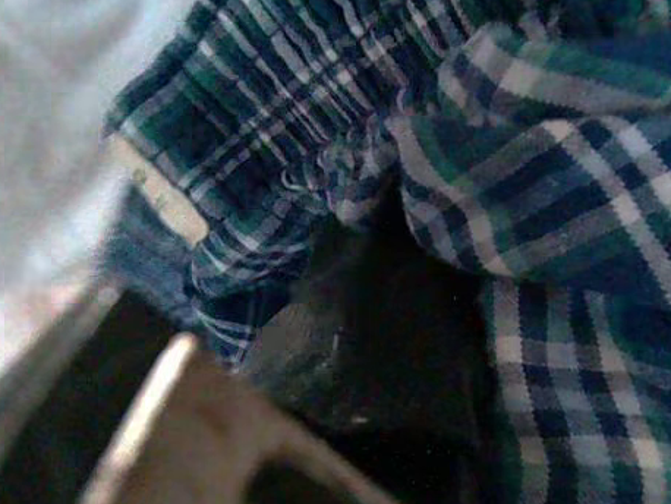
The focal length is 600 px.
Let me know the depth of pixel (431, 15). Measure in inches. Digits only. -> 3.5
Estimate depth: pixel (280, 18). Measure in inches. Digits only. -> 3.8
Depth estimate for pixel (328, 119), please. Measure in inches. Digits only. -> 4.0
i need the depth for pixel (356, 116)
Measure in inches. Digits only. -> 3.9
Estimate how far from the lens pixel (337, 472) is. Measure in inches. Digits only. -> 2.4
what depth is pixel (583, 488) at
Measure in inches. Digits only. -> 2.7
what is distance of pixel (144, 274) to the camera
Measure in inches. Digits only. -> 5.0
